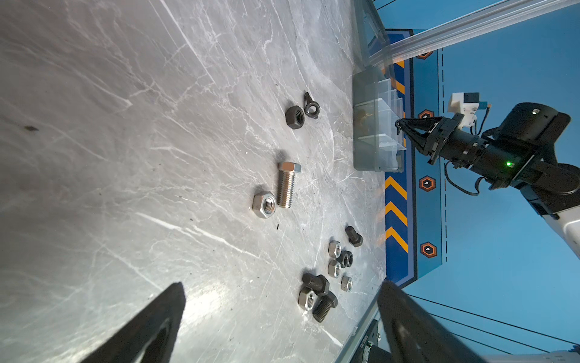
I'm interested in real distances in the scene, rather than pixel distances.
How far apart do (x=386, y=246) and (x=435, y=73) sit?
1.797ft

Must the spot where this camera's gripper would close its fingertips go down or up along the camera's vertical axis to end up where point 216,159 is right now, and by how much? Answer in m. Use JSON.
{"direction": "up", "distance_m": 0.066}

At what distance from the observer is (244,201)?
203 millimetres

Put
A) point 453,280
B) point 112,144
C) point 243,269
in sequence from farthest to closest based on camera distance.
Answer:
1. point 453,280
2. point 243,269
3. point 112,144

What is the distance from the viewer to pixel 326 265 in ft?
1.107

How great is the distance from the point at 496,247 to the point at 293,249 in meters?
0.647

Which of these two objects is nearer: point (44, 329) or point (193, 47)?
point (44, 329)

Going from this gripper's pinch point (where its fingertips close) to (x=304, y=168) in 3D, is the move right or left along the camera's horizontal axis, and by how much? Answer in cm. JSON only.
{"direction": "right", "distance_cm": 3.2}

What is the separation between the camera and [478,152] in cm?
37.3

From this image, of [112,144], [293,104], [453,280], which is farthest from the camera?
[453,280]

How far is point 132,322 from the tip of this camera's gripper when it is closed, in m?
0.056

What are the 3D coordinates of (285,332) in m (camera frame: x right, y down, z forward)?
(0.004, 0.179, 0.253)

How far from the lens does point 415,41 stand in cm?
63.2

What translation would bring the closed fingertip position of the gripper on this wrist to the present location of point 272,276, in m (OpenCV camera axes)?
(-0.010, 0.055, 0.140)

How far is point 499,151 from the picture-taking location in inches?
14.11

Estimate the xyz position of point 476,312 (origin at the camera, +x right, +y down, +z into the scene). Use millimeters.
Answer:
(552, 358, 579)

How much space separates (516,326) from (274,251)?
2.444ft

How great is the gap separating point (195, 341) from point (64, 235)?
0.119 m

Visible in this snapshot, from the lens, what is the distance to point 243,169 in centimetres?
20.3

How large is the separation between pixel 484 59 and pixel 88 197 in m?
0.871

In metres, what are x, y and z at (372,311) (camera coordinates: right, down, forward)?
(0.233, 0.322, 0.523)

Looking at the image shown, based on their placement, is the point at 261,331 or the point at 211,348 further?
the point at 261,331

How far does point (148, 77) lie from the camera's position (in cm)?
13.9

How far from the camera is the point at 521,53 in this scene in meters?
0.525

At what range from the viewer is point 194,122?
0.539 feet

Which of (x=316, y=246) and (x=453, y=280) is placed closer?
(x=316, y=246)

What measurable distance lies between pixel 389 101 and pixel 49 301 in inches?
21.46
